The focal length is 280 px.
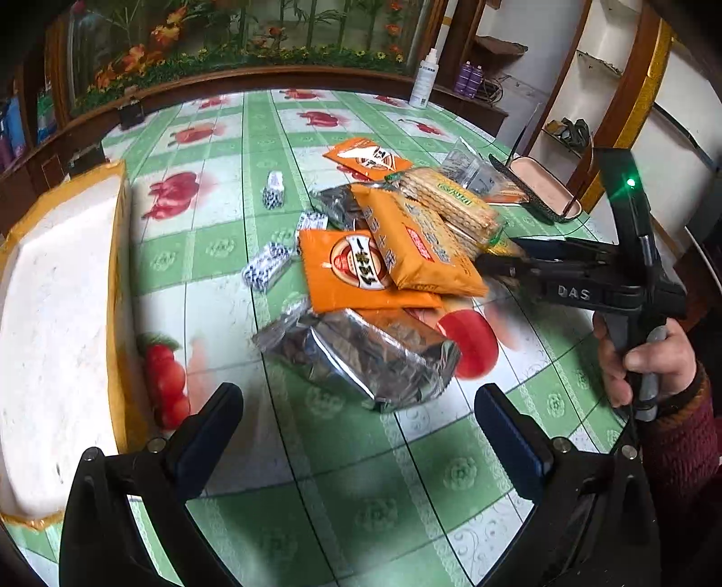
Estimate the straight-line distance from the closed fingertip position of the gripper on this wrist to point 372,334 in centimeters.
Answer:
2.1

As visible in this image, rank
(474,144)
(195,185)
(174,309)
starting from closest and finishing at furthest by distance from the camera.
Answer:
(174,309) < (195,185) < (474,144)

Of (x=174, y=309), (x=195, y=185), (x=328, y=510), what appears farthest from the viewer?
(x=195, y=185)

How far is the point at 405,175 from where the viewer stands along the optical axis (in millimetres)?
221

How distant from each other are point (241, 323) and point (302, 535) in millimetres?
125

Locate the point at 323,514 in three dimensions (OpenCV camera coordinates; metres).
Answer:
(-0.017, 0.102, 0.105)

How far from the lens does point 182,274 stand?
16.9cm

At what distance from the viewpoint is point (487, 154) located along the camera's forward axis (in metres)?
0.44

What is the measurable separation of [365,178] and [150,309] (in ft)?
0.79

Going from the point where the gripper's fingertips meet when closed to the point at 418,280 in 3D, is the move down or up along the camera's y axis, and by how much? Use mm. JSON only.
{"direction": "up", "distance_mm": 48}

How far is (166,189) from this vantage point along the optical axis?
222mm

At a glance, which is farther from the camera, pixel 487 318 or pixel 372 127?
pixel 372 127

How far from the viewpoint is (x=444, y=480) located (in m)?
0.12

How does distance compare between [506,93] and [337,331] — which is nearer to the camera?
[337,331]

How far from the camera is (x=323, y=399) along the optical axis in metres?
0.14

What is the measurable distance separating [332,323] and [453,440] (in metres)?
0.10

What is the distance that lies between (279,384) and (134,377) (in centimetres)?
8.0

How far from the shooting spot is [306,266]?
15.1 cm

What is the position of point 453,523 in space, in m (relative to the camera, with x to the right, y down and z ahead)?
(0.051, 0.119, 0.109)

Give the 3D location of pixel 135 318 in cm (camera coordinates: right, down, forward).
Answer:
(-15.0, 1.0, 14.1)

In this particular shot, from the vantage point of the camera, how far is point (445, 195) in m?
0.21

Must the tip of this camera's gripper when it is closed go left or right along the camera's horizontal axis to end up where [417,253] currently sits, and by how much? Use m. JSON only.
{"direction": "right", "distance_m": 0.033}

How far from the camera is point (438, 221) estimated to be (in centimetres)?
19.6

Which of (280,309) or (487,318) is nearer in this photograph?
(280,309)

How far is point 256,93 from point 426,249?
58.9 centimetres

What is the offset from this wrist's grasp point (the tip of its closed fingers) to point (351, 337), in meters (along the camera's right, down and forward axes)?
(-0.003, -0.019, 0.001)

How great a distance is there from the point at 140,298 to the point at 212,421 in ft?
0.44
